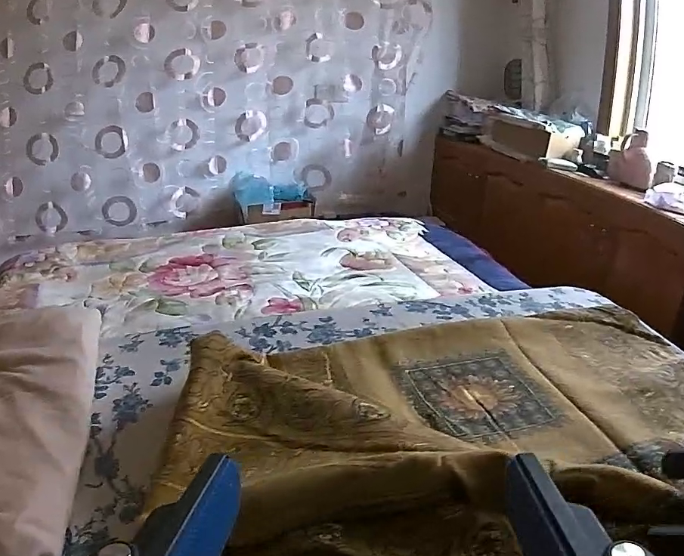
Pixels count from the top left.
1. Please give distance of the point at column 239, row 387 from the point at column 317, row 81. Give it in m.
2.00 m.
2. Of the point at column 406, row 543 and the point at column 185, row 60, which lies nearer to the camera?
The point at column 406, row 543.
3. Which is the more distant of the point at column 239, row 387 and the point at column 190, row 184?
The point at column 190, row 184.
